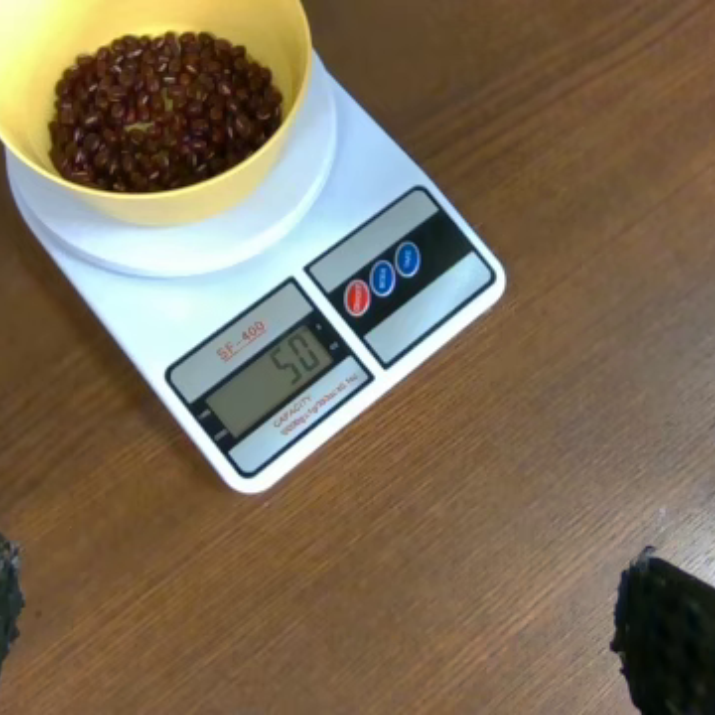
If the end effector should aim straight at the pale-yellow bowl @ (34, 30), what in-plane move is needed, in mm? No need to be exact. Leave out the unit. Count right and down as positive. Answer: [-114, -77]
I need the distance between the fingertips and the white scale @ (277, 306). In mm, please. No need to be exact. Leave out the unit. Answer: 186
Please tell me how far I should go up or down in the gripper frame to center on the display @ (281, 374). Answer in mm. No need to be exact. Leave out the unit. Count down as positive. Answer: 52
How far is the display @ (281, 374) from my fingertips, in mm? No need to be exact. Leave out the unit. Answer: 176
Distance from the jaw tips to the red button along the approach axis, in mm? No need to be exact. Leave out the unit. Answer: 192
